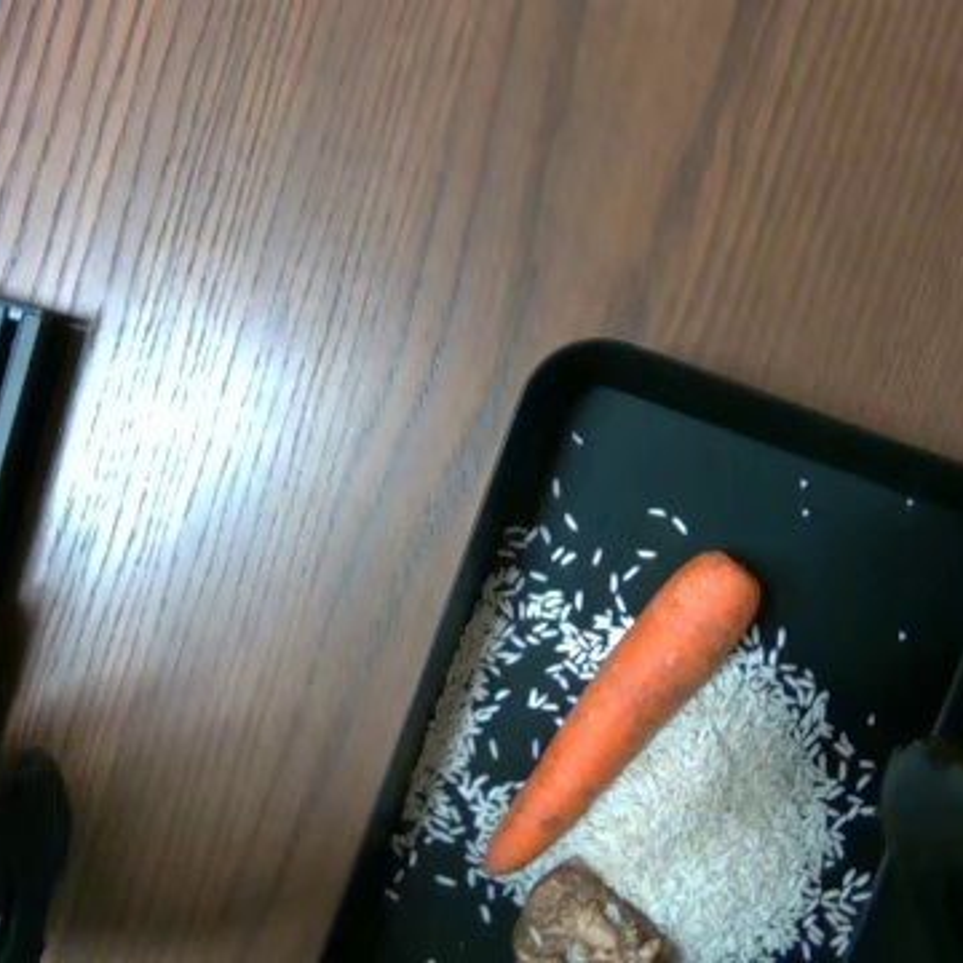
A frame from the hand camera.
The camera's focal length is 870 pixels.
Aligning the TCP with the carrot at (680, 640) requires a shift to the right.
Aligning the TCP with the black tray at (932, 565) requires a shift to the right.
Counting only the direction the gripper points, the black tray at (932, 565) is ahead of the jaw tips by 18cm.
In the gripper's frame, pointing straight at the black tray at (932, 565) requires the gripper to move down.
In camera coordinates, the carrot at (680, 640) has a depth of 28cm.
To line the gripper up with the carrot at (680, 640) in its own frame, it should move 7cm right and 9cm down.
